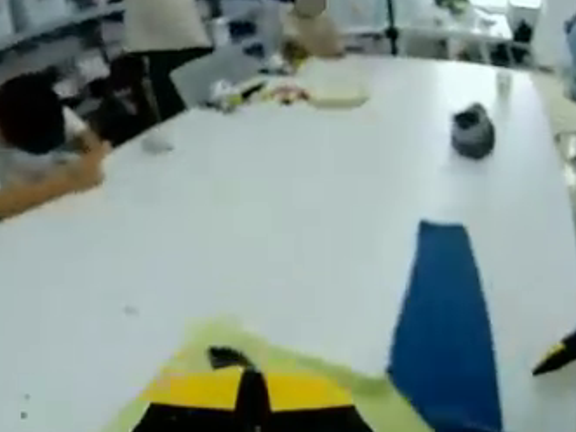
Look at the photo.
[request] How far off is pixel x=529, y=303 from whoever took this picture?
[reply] 0.173 meters
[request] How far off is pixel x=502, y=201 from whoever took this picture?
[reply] 0.265 meters
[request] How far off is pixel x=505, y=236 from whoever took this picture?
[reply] 0.226 meters
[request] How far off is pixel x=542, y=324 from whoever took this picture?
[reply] 0.160 meters
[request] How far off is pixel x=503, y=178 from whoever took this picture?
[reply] 0.300 meters
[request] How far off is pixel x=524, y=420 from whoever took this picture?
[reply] 0.117 meters
